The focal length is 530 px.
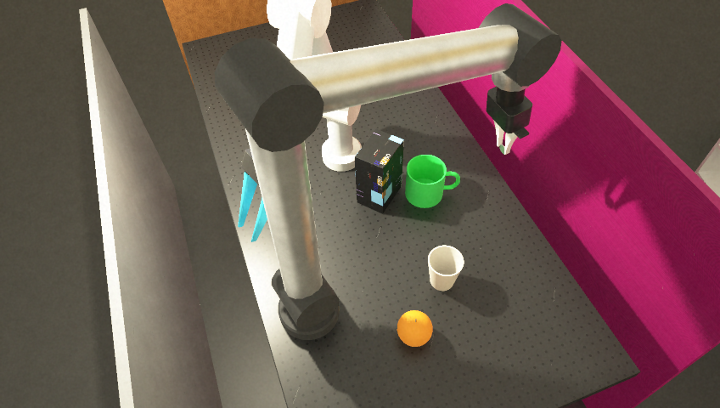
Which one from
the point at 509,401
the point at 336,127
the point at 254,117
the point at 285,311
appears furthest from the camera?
the point at 336,127

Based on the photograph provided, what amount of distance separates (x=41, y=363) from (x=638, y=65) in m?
2.733

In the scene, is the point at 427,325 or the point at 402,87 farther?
the point at 427,325

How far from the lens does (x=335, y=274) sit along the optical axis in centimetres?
115.5

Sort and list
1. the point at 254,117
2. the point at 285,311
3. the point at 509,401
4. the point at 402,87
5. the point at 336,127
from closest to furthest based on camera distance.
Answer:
the point at 254,117
the point at 402,87
the point at 509,401
the point at 285,311
the point at 336,127

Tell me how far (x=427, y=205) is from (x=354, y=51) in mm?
622

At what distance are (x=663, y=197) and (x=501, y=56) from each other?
1.595 ft

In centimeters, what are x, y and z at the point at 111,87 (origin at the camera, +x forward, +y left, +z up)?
(149.2, 69.9, 32.8)

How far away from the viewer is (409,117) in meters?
1.437

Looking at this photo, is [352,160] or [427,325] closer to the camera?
[427,325]

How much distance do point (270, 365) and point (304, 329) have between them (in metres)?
0.719

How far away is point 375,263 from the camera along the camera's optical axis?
1.167 m

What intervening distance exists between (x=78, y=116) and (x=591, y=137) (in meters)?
2.178

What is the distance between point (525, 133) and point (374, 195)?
37.0 centimetres

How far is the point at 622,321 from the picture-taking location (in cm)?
128.1

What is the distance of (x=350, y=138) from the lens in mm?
1279

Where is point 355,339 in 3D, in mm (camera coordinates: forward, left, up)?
(1064, 9, -272)

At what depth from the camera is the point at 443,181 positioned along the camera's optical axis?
120.9cm

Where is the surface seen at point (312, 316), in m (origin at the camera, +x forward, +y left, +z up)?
(1.001, 0.090, -0.212)

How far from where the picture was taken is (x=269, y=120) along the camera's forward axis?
59.5 cm

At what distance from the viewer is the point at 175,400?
109.2 centimetres

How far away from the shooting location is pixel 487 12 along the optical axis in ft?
4.700
